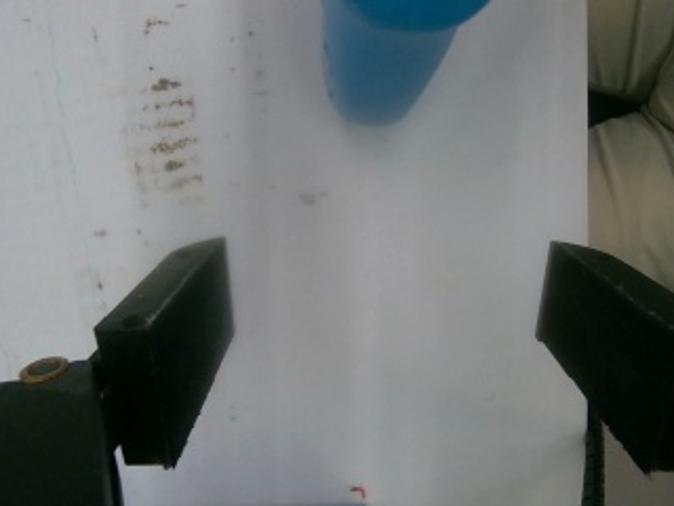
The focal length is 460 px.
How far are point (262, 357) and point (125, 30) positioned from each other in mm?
204

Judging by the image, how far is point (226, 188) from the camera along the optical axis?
26.7 cm

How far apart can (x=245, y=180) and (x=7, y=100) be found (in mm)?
145

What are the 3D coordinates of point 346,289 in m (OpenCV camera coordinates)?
(0.006, 0.022, 0.274)

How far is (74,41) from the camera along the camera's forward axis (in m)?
0.259

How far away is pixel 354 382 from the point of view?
0.923 ft

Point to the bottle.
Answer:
(384, 57)

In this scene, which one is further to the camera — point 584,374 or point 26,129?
point 26,129

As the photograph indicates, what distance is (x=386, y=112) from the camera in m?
0.205

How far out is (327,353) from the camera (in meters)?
0.279

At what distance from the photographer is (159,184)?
0.880 ft

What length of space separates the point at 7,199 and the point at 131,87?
0.332 ft

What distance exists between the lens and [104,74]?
261mm

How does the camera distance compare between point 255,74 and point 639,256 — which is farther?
point 639,256

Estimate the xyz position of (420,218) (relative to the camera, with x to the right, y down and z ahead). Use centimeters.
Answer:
(4.9, -2.0, 26.7)

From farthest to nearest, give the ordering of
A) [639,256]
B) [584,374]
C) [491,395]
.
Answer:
[639,256]
[491,395]
[584,374]

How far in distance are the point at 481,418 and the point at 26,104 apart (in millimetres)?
329

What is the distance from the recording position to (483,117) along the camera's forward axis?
259mm
